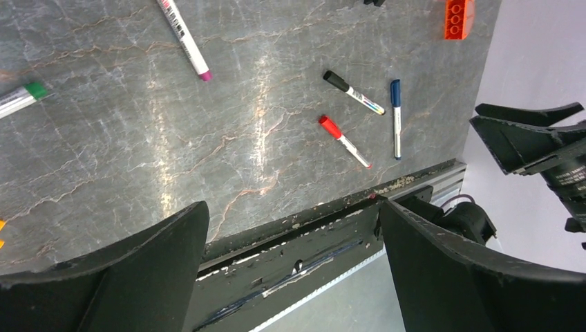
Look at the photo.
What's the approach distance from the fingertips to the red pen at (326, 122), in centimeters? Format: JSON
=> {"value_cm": 19.6}
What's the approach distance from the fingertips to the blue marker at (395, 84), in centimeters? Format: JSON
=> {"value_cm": 30.0}
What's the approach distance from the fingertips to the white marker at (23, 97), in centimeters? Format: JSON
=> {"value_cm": 6.9}
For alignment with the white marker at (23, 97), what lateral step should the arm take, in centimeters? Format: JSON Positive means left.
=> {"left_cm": 16.6}
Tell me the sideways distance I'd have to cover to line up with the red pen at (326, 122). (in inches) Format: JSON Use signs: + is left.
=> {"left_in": -1.5}
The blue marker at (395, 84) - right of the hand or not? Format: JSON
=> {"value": true}
